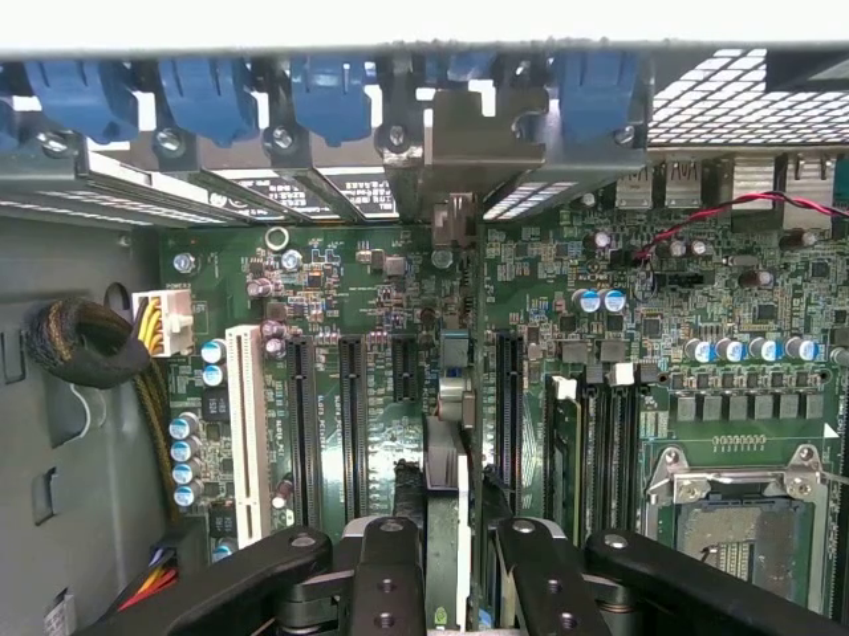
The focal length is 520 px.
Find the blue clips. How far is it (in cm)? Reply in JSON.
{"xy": [332, 98], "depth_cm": 8.1}
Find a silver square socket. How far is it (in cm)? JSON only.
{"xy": [736, 510], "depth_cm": 21.3}
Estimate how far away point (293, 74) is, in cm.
8.0
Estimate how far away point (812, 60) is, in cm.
6.8
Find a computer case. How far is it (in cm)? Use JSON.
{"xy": [80, 437], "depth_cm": 16.6}
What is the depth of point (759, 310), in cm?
20.7
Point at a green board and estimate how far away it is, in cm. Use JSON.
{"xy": [372, 306], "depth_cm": 20.6}
